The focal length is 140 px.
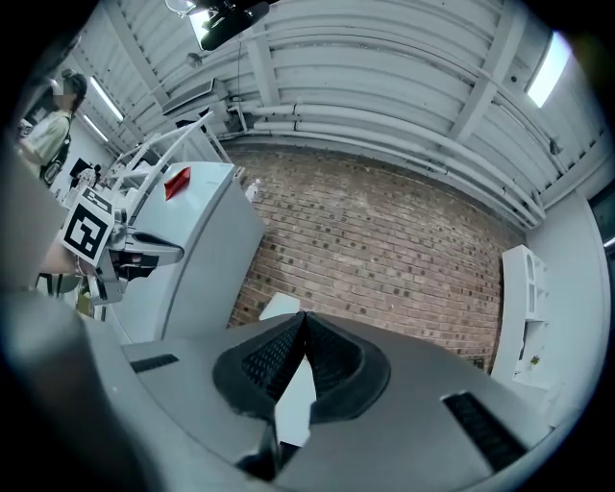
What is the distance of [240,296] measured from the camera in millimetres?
924

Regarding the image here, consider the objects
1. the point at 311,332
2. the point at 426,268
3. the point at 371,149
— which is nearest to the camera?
the point at 311,332

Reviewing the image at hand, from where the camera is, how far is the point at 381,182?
114.9 cm

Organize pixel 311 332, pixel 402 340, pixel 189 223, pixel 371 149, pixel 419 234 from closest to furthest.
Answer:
pixel 402 340, pixel 311 332, pixel 189 223, pixel 419 234, pixel 371 149

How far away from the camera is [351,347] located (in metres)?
0.065

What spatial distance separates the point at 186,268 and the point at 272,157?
1.365 meters

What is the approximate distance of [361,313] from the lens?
83.2cm

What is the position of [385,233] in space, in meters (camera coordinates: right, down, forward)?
(0.567, -0.073, 0.990)

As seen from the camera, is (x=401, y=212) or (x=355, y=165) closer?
(x=401, y=212)

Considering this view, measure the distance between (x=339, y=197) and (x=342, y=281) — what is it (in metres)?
0.649

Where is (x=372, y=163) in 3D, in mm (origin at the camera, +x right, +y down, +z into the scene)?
(618, -775, 1234)

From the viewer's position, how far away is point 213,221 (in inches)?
20.02

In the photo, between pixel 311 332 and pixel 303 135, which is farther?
pixel 303 135

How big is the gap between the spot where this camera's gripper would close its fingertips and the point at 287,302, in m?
0.658

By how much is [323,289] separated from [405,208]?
3.053ft

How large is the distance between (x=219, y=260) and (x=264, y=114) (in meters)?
1.372

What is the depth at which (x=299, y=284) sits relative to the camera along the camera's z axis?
3.037 ft

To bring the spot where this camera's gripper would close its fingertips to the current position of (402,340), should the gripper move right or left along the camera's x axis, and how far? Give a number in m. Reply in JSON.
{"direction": "right", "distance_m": 0.060}

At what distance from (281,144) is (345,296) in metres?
1.643

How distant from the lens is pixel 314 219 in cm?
107.2

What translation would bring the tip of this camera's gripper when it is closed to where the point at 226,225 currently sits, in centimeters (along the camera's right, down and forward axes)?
(-35.5, -13.6, 48.4)

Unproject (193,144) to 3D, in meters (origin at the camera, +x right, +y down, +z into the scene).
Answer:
(-0.806, -0.700, 0.742)

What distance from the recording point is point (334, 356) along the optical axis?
0.245ft

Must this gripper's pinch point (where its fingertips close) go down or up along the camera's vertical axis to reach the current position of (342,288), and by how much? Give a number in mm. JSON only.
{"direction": "down", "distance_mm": 234}

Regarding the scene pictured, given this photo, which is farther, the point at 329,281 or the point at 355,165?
the point at 355,165

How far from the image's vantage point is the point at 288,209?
1122 mm

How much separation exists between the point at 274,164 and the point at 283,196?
437 millimetres
